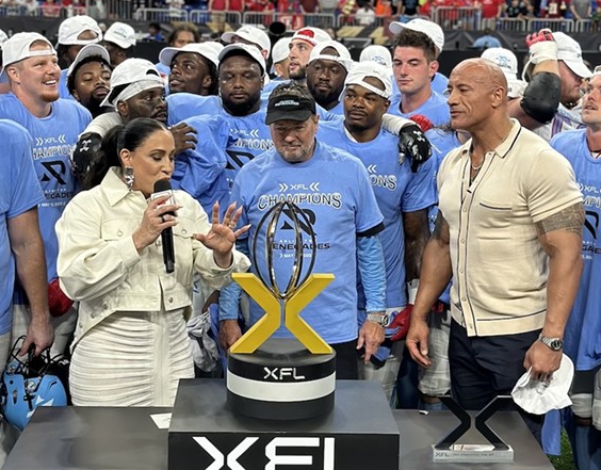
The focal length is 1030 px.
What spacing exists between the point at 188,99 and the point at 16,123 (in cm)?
134

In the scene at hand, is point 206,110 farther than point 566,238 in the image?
Yes

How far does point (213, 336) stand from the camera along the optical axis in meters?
5.25

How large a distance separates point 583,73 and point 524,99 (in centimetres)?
163

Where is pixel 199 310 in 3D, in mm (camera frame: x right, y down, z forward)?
(-518, 389, 5276)

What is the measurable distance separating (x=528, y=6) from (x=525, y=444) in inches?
885

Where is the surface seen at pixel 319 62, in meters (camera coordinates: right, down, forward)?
(0.11, -1.05, 6.28)

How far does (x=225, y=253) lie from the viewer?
3904mm

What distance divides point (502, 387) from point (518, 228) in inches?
26.7

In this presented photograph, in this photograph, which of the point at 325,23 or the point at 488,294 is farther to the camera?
the point at 325,23

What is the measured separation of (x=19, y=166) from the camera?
452 centimetres

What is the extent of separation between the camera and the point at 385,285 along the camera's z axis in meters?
4.93

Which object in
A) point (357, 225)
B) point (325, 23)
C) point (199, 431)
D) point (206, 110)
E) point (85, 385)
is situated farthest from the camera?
point (325, 23)

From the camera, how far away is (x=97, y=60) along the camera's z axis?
19.9ft

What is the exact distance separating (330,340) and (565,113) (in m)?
2.38

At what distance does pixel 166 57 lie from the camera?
7.70m

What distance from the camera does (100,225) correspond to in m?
3.95

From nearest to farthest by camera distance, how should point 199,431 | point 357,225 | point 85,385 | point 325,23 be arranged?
point 199,431 → point 85,385 → point 357,225 → point 325,23

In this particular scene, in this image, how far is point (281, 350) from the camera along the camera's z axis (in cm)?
320

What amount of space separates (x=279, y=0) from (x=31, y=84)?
2107cm

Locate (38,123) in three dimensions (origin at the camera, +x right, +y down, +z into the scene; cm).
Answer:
(-133, -57, 526)

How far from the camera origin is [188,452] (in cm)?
290

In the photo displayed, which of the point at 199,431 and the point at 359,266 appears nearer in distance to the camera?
the point at 199,431
